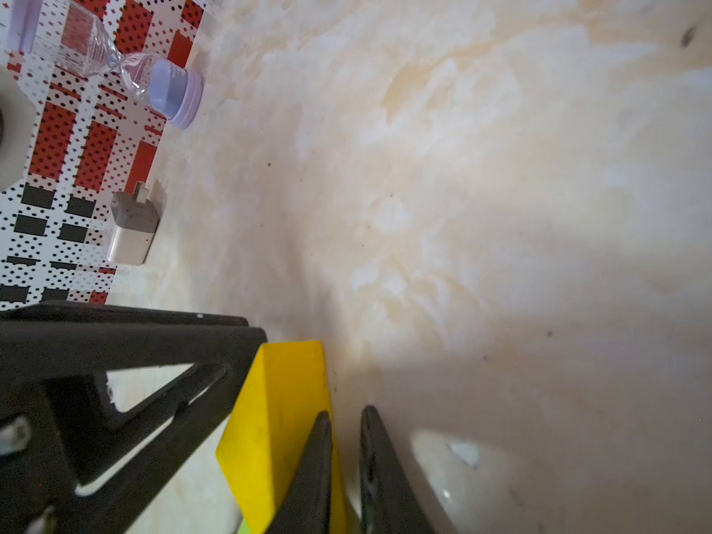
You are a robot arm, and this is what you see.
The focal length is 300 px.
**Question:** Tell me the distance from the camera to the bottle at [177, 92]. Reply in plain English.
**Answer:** The depth is 213 mm.

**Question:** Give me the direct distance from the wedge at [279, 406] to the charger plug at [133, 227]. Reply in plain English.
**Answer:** About 213 mm apart.

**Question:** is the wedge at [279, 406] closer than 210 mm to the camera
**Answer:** Yep

